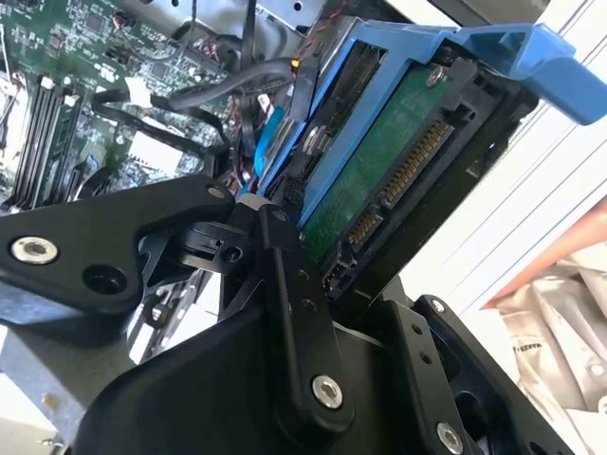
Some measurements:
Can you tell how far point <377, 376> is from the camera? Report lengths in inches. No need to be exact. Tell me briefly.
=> Measured from the camera, point <377, 376> is 3 inches away.
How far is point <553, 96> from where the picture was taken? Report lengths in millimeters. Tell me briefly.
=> The estimated depth of point <553, 96> from the camera is 72 millimeters.
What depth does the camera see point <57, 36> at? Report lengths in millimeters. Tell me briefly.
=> Point <57, 36> sits 310 millimeters from the camera.
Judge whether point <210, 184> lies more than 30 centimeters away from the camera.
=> no
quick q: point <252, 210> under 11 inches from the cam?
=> yes
